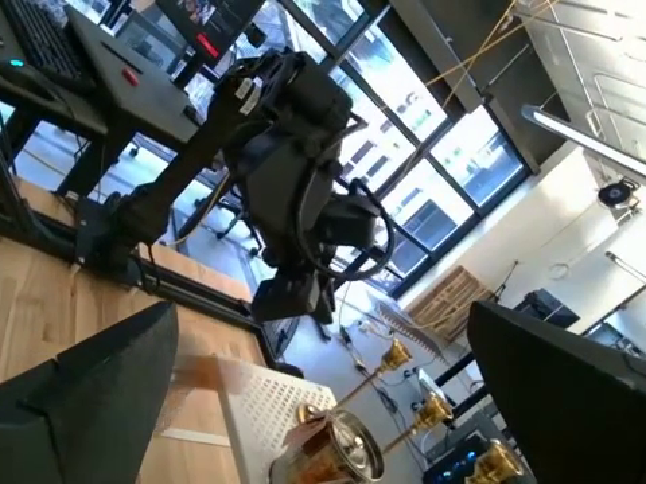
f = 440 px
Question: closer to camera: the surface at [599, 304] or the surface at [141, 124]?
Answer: surface at [141, 124]

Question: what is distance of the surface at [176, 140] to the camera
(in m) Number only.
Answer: 1.17

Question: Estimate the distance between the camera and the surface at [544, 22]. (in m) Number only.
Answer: 4.38

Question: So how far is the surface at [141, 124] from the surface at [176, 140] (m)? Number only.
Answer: 0.11

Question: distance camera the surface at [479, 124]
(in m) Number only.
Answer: 5.05

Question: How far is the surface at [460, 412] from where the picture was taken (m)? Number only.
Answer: 3.68

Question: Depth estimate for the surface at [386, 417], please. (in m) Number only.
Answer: 3.29

